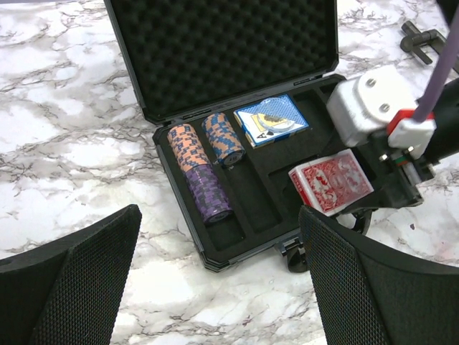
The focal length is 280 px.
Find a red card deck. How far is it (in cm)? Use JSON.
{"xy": [330, 182], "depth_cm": 32.4}
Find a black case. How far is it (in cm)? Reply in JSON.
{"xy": [201, 57], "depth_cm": 40.4}
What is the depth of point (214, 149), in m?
0.382
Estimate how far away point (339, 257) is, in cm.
9.5
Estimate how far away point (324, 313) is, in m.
0.111
